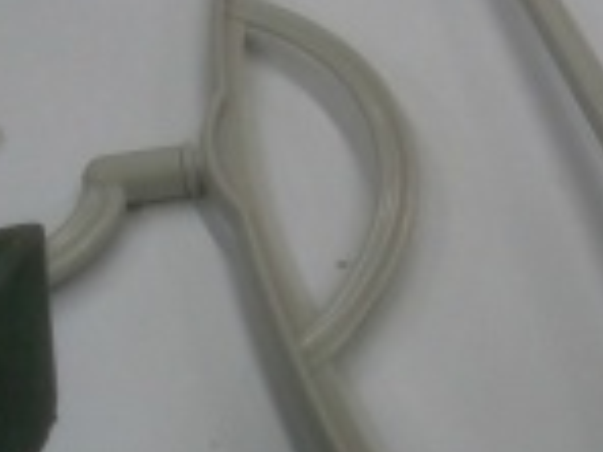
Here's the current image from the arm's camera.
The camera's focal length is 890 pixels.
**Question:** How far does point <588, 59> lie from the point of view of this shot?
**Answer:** 0.255 meters

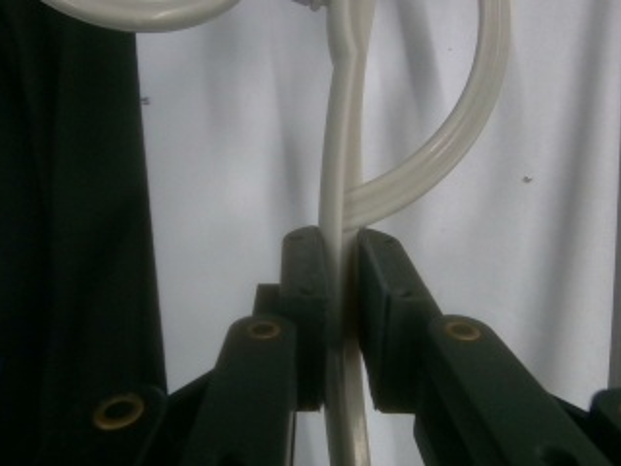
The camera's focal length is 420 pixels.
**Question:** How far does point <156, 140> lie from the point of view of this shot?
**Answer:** 0.153 meters

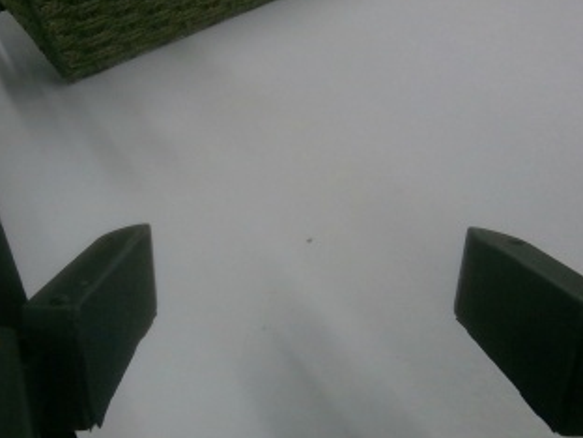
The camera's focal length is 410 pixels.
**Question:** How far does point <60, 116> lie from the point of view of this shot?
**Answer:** 0.291 meters

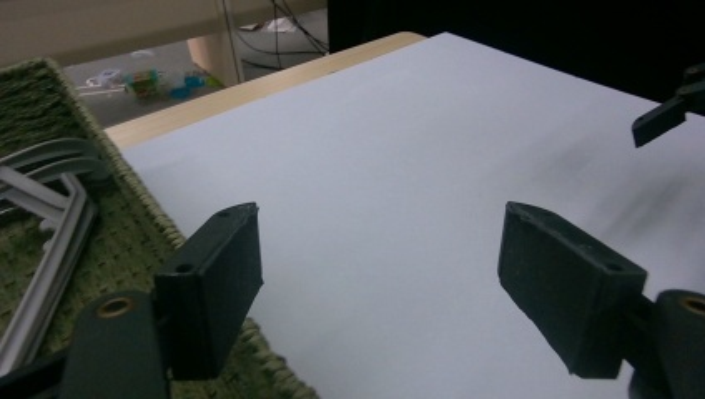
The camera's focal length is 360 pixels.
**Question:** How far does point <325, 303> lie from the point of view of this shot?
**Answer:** 0.264 meters

